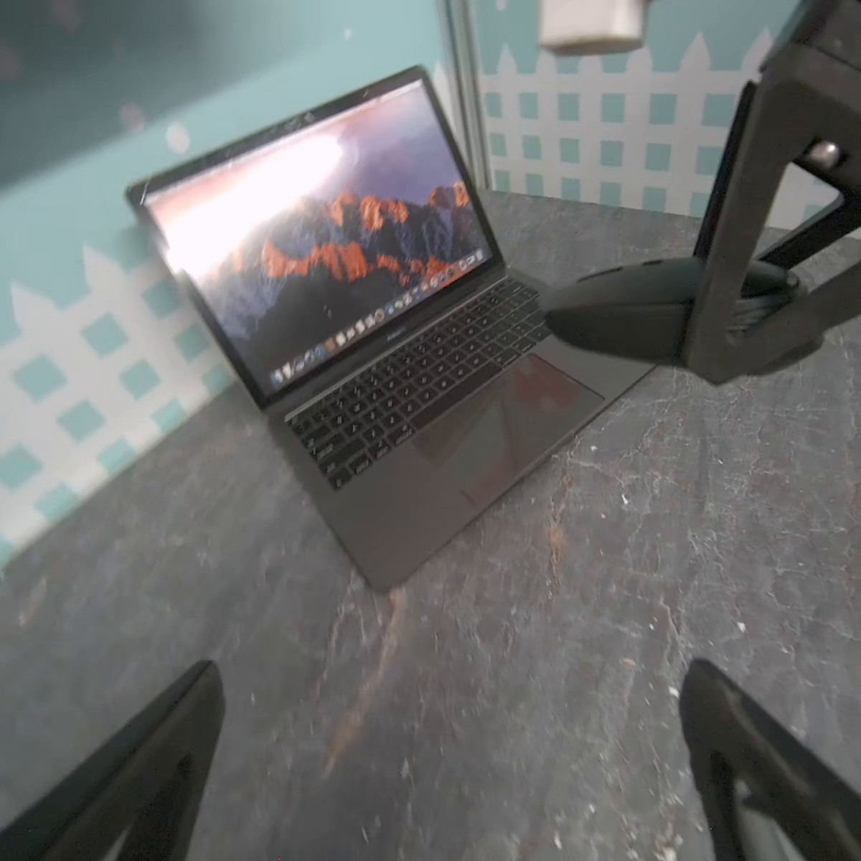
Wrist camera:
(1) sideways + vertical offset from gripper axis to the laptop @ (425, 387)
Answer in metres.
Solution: 0.021 m to the left / 0.086 m down.
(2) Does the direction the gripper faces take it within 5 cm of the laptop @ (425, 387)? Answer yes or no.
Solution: No.
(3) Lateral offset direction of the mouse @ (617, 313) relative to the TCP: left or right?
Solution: Right.
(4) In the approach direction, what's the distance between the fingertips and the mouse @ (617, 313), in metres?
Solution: 0.105 m.
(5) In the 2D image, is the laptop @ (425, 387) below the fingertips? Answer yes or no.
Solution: No.
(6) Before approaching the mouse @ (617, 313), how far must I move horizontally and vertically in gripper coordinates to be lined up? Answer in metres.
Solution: 0.060 m to the right / 0.042 m up.
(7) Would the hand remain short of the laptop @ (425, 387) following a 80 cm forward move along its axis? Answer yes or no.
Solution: No.
